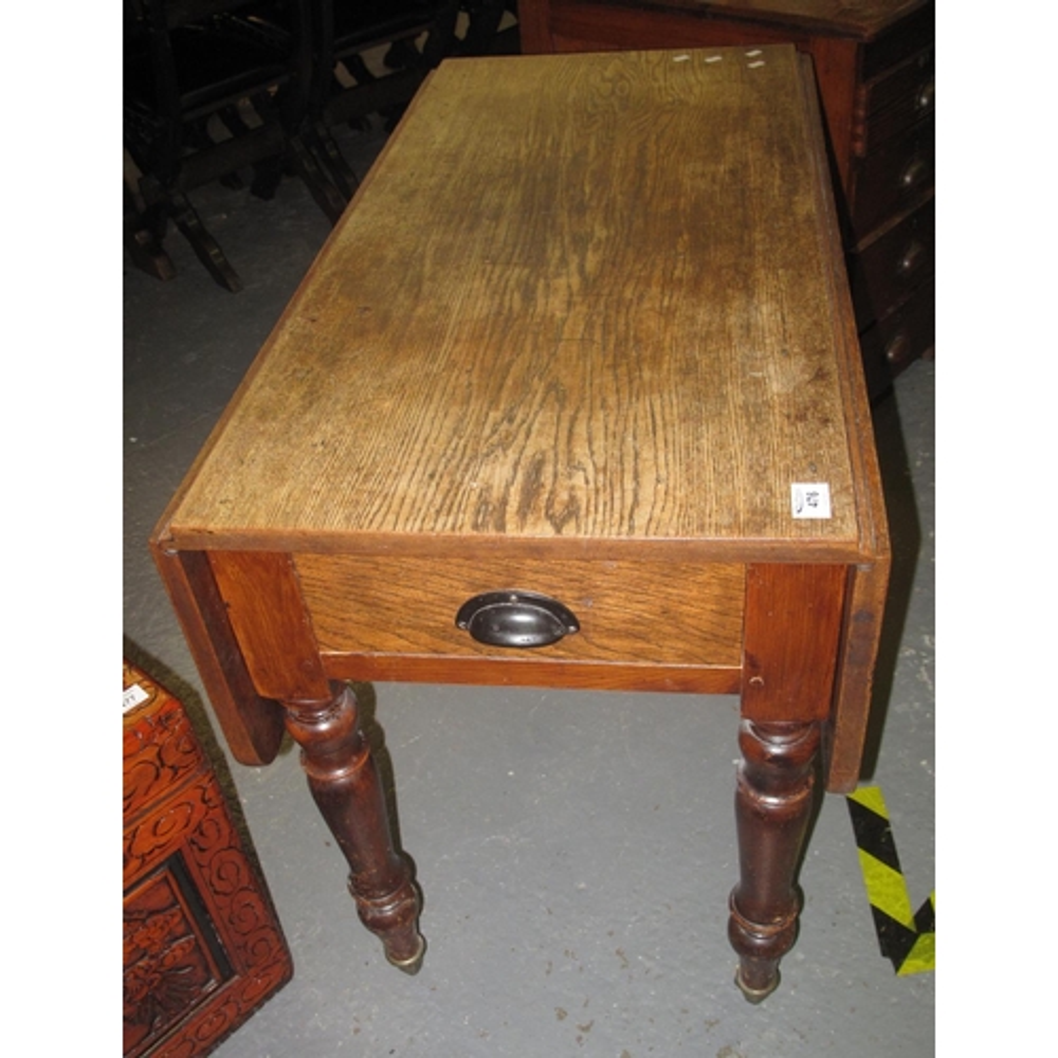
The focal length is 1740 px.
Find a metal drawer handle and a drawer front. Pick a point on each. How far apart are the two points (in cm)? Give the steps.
Metal drawer handle: at (515, 618), depth ≈ 150.3 cm
Drawer front: at (585, 589), depth ≈ 148.3 cm
Offset across the image ≈ 6.5 cm
Depth offset = 150.3 - 148.3 = 2.0 cm
Total distance = sqrt(offset across the image^2 + depth offset^2) = sqrt(6.5^2 + 2.0^2) = 6.8 cm
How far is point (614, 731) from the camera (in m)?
2.207
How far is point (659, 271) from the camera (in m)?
1.726
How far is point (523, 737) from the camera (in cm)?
221.4
